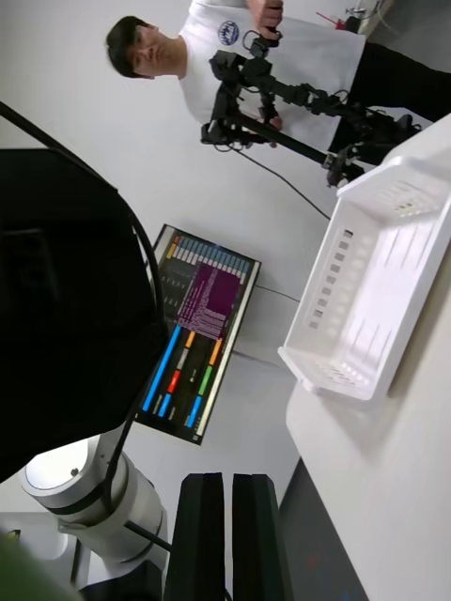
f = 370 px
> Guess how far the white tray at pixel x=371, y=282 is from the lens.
~2.3 feet
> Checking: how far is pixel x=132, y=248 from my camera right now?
~0.3 feet
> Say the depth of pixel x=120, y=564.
~0.9 feet
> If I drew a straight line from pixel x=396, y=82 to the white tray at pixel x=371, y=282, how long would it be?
~2.9 feet
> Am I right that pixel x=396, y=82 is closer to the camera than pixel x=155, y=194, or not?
yes
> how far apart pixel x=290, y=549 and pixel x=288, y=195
~6.9 feet
